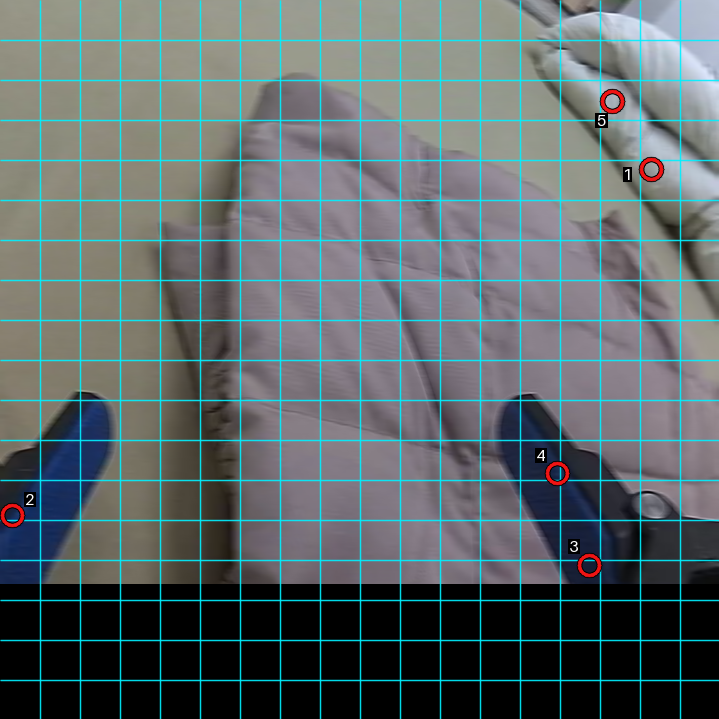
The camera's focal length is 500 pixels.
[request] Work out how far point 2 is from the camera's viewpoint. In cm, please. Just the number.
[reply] 5.8
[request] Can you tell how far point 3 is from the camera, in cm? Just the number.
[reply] 6.8
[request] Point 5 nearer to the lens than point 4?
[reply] no
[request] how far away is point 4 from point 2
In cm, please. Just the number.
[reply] 9.2
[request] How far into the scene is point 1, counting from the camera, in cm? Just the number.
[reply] 74.5
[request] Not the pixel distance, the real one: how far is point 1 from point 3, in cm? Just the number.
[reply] 85.8
